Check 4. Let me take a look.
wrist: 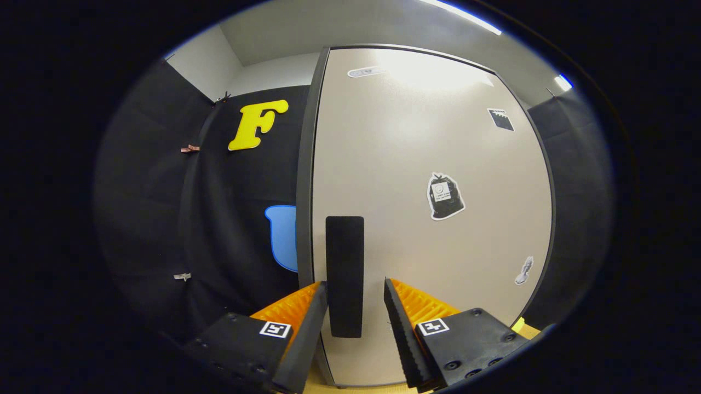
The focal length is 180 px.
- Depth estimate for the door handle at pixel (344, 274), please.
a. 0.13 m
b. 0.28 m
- a
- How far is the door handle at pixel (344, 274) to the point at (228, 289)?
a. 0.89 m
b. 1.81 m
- a
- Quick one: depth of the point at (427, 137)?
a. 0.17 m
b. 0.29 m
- a
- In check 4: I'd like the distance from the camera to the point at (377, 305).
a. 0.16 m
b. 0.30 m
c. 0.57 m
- a
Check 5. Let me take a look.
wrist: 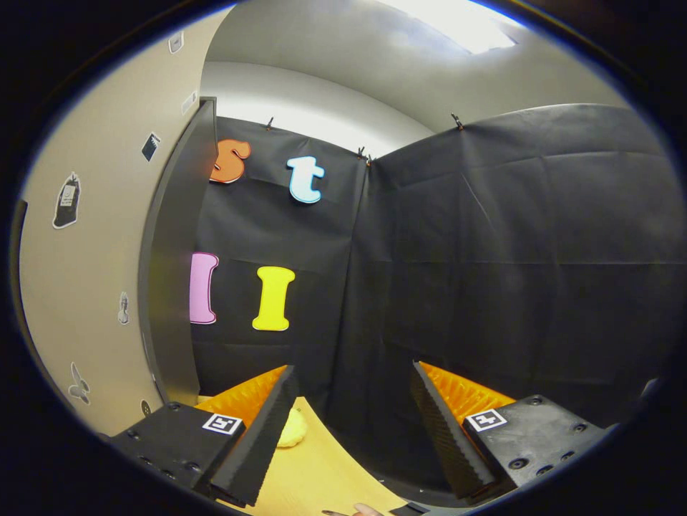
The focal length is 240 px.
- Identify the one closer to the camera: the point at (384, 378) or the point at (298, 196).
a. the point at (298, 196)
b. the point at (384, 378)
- b
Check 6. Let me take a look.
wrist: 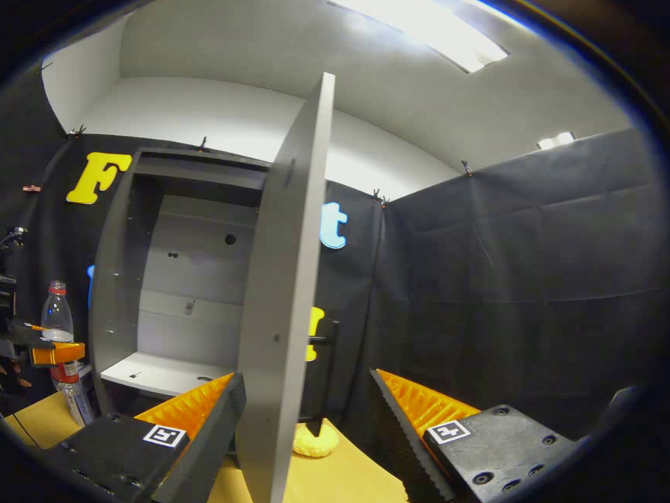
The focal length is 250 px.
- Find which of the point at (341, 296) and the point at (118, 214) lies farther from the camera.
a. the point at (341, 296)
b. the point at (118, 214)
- a
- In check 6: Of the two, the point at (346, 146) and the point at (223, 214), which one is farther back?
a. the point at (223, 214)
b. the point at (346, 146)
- b
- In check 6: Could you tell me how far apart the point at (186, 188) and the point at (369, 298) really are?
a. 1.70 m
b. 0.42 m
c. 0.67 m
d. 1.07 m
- d
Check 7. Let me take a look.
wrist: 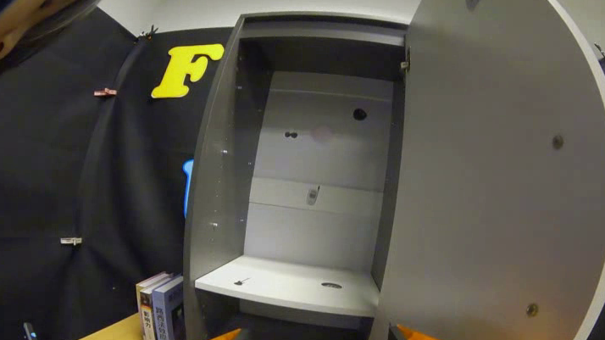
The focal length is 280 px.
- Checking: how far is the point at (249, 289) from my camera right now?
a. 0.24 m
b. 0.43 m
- b
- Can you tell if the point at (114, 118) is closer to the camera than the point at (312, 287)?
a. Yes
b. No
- b
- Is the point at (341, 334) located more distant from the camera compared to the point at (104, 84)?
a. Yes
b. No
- b
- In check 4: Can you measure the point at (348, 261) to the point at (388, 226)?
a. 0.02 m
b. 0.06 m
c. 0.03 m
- b
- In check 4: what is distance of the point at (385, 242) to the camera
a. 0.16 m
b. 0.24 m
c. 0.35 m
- a
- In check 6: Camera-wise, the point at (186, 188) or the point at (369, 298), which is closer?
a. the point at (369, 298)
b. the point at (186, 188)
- b
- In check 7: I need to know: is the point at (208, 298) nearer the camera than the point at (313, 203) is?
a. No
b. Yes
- b
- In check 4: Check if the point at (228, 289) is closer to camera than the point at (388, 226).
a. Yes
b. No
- b
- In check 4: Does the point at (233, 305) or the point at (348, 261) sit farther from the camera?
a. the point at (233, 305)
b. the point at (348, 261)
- a
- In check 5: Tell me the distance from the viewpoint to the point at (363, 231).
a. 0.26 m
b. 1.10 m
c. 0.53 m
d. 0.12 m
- b
